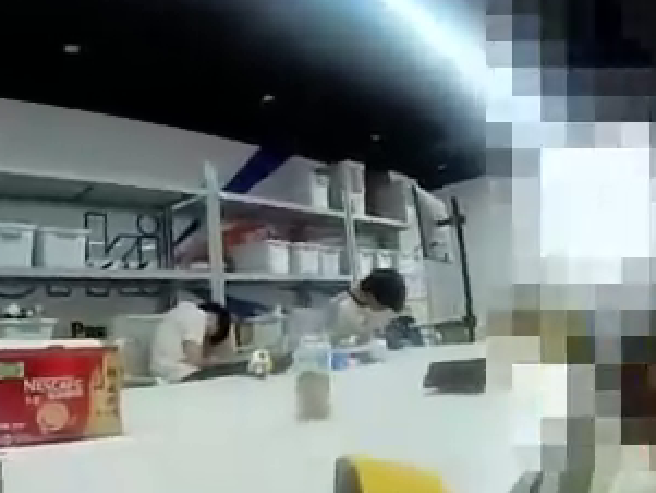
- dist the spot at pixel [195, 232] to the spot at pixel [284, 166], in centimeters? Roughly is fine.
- around 141 cm
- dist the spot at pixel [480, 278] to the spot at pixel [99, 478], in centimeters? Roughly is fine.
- around 504 cm
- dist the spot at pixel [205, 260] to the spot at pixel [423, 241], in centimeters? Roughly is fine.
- around 191 cm
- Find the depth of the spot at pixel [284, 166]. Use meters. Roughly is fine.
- around 4.56 m
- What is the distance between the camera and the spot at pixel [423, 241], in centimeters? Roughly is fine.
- around 226 cm
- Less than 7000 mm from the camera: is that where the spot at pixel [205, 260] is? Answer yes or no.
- yes
